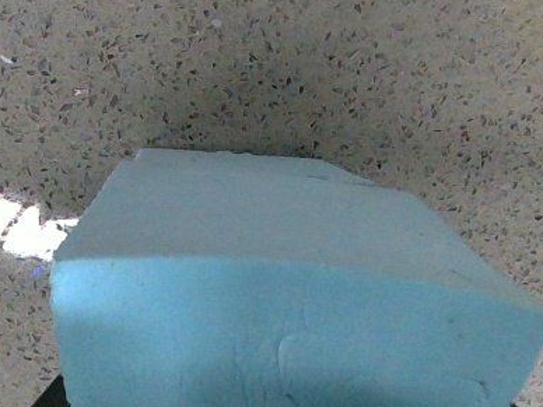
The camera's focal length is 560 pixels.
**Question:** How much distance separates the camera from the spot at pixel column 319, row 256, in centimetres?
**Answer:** ~6.9 centimetres

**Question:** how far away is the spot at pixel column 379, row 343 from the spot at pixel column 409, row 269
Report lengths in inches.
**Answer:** ~0.4 inches

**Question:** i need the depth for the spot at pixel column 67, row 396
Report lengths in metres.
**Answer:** ~0.066 metres

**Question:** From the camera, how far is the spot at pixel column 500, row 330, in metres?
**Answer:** ~0.071 metres

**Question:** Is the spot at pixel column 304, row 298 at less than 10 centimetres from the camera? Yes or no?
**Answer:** yes

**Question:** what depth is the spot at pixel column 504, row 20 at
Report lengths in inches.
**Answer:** ~7.7 inches

